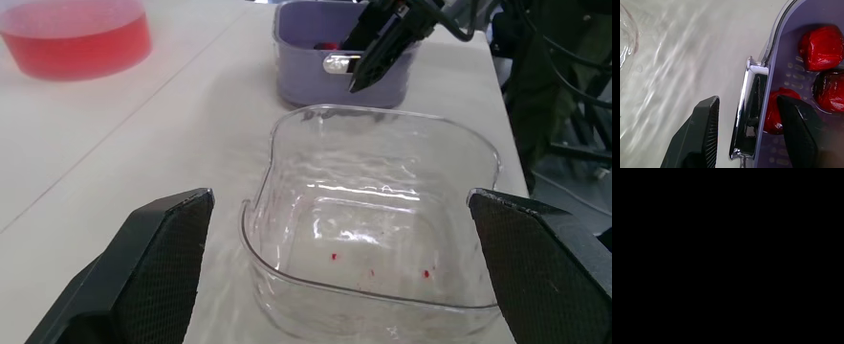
distance from camera to the chrome handle at (746, 113)?
A. 0.05 metres
B. 0.12 metres
C. 0.08 metres

C

As seen in the photo, which lies farther from the camera: the surface at (649, 164) or the surface at (789, 80)?
A. the surface at (649, 164)
B. the surface at (789, 80)

A

Okay, the surface at (660, 150) versus the colander at (797, 70): which one's closer to the camera?
A. the surface at (660, 150)
B. the colander at (797, 70)

B

does the surface at (694, 31) sit further than 0.1 metres away from the lens
A. No
B. Yes

B

What distance is the surface at (632, 77) from the camera at?
A. 0.09 metres
B. 0.06 metres
C. 0.15 metres

C

